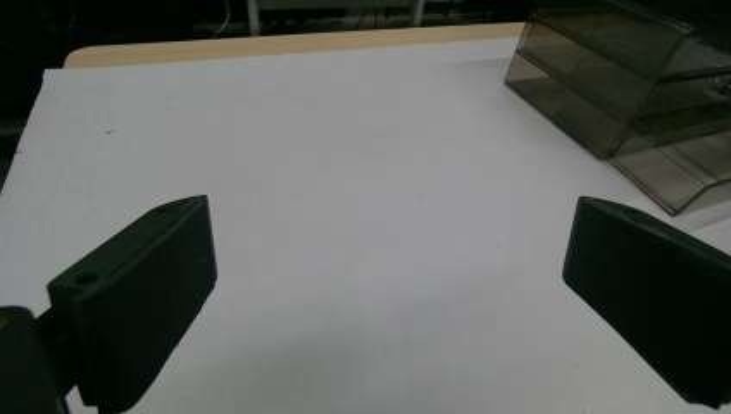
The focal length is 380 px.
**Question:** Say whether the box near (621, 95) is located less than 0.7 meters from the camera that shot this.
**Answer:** yep

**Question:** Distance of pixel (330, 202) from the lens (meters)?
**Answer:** Its depth is about 0.241 meters.

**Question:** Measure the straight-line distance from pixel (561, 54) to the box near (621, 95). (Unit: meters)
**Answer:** About 0.065 meters.

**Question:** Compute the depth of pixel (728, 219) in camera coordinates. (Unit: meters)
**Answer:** It's roughly 0.273 meters from the lens.

